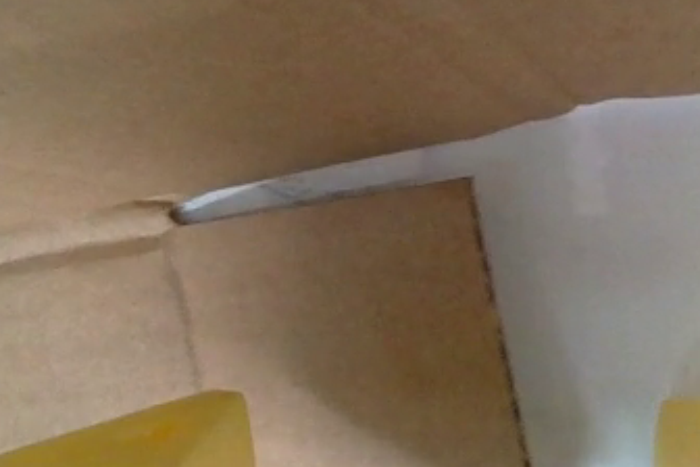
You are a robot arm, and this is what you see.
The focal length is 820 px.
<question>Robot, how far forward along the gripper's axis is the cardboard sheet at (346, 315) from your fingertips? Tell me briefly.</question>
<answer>Roughly 1.6 cm ahead of the tips.</answer>
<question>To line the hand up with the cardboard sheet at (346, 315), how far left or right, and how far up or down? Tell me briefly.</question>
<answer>Move the gripper 1.4 cm left and 0.4 cm up.</answer>
